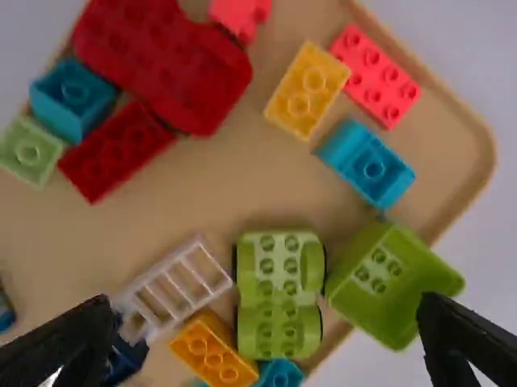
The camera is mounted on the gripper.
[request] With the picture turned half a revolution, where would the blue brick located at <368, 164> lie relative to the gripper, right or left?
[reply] left
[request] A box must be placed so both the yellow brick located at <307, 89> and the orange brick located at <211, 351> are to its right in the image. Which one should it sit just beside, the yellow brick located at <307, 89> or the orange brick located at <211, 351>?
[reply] the orange brick
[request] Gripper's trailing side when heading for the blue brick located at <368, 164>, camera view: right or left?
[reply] left
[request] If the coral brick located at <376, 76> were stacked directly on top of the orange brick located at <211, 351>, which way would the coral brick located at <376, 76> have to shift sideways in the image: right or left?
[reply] left
